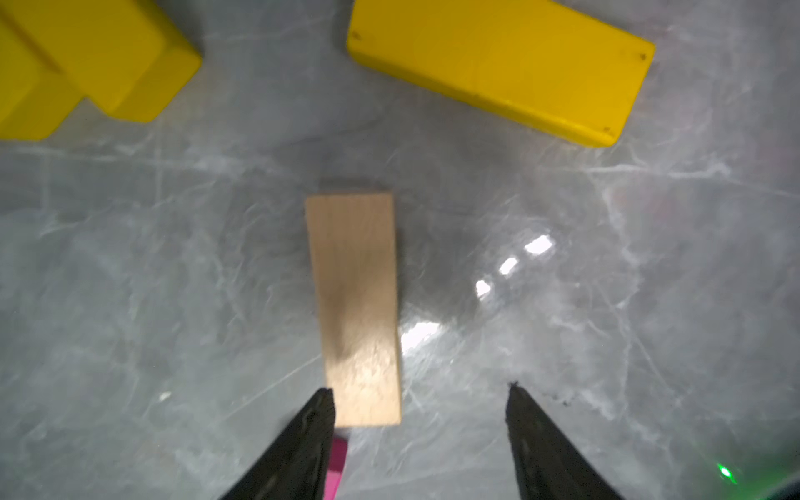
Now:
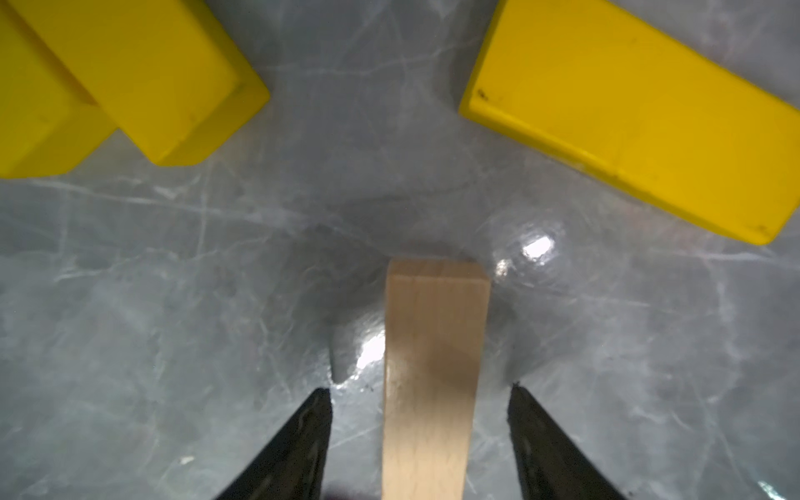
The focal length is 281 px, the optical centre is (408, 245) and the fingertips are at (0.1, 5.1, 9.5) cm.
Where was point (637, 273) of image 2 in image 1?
[531, 190]
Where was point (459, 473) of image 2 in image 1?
[394, 377]
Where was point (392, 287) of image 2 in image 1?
[310, 208]
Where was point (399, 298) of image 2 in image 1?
[317, 218]
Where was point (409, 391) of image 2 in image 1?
[338, 301]
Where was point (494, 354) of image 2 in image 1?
[419, 275]
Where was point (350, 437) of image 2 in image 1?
[303, 365]
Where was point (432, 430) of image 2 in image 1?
[363, 336]
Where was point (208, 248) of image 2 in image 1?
[165, 196]
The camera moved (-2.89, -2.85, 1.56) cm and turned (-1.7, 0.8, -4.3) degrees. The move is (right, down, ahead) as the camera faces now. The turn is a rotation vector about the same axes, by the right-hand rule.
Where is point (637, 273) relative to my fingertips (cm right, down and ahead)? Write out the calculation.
Same point in image 1: (531, 190)
Lens distortion: small
Without the rotation = (531, 190) rotated by (1.7, -0.8, 4.3) degrees = (531, 191)
Shift in x = 531 - 637 = -106 px
Pixels from centre = 531 - 408 = 123 px
Depth = (focal length · move right - pixels from centre · move ahead) / shift = (281 · (-2.89) - 123 · 1.56) / (-106) = (-812.09 - 191.88) / (-106) = -1003.97 / (-106) = 9.5 cm
Right of the camera = (x - centre x) · depth / focal length = (637 - 408) · 9.5 / 281 = 7.7 cm
Down from the camera = (y - centre y) · depth / focal length = (273 - 245) · 9.5 / 281 = 0.9 cm
Offset = (right, down, depth) - fingertips = (7.7, 0.9, 9.5) - (0.1, 5.1, 9.5) = (7.6, -4.2, 0.0) cm
Is that point where the fingertips would close? no
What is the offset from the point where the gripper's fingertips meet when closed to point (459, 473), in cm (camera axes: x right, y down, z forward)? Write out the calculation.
Same point in image 1: (394, 377)
Lens distortion: small
Without the rotation = (394, 377) rotated by (1.7, -0.8, 4.3) degrees = (381, 366)
Shift in y = 366 - 473 = -107 px
Pixels from centre = 366 - 245 = 121 px
Depth = (focal length · move down - pixels from centre · move ahead) / shift = (281 · (-2.85) - 121 · 1.56) / (-107) = (-800.85 - 188.76) / (-107) = -989.61 / (-107) = 9.2 cm
Right of the camera ≈ 1.7 cm
Down from the camera ≈ 7.0 cm
Offset = (right, down, depth) - fingertips = (1.7, 7.0, 9.2) - (0.1, 5.1, 9.5) = (1.6, 1.9, -0.3) cm
Is that point where the fingertips would close? maybe
